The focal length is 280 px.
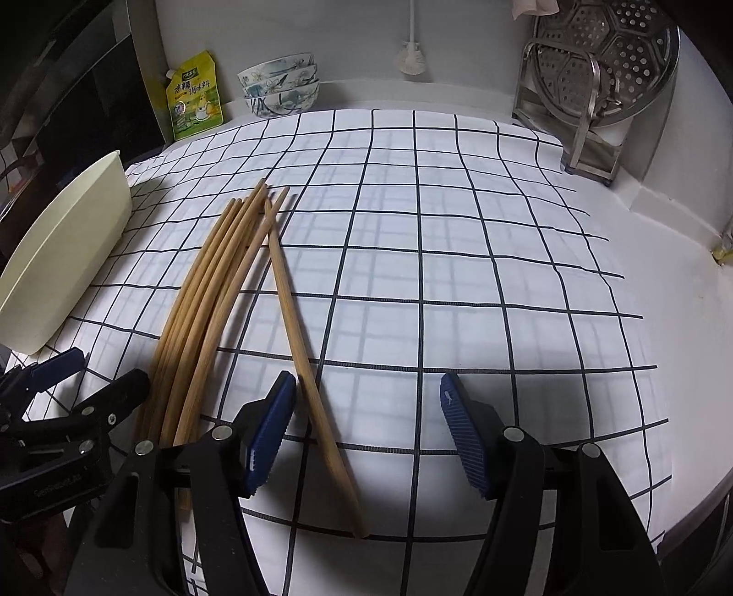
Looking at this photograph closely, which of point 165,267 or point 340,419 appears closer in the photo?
point 340,419

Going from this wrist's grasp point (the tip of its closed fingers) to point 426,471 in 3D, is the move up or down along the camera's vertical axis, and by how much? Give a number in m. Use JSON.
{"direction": "down", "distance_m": 0.029}

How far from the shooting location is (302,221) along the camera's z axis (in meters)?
0.195

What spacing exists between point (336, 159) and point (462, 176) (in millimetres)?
123

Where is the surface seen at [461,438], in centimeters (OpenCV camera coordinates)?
(3.3, 4.4, 8.9)

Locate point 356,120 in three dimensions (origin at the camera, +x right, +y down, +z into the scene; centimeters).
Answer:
(-1.4, -22.4, 27.3)

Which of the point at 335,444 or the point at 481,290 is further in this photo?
the point at 481,290

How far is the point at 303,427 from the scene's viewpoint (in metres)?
0.116

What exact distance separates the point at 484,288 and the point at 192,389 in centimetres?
16.8

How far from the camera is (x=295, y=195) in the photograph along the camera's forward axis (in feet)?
0.707

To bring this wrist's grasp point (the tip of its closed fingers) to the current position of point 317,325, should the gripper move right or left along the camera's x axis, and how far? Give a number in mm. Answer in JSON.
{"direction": "left", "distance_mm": 27}

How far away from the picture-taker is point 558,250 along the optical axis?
16.8 cm

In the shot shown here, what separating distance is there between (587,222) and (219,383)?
0.306 meters

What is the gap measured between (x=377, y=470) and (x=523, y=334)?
101 mm

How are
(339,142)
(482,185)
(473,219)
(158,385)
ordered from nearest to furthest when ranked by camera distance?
(158,385), (473,219), (482,185), (339,142)

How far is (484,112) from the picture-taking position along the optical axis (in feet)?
1.212

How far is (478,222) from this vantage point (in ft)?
0.611

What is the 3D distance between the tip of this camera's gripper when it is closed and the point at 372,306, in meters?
0.045

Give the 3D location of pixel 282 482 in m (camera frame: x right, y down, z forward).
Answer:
(-0.037, 0.073, 0.101)

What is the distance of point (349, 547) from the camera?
0.277ft

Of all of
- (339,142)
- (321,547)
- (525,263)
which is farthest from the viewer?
(339,142)

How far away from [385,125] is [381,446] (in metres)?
0.313

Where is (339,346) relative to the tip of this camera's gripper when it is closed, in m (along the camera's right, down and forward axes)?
(-0.015, -0.020, 0.009)

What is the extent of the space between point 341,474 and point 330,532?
2.7cm

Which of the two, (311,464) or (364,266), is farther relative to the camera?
(364,266)

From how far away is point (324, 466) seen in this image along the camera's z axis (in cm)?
10.6

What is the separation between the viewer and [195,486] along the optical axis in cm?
5.0
